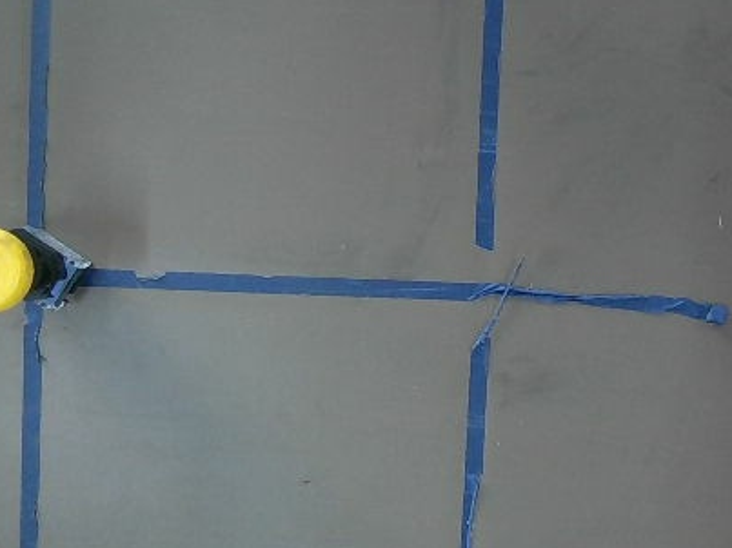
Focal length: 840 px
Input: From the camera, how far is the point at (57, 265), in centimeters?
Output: 43.1 cm
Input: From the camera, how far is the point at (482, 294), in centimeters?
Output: 45.2 cm
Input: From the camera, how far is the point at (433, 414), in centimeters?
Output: 45.4 cm
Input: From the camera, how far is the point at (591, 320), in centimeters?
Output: 44.9 cm
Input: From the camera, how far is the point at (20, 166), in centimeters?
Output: 46.5 cm
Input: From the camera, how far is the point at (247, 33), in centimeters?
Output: 45.8 cm
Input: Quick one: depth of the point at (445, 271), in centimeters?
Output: 45.3 cm
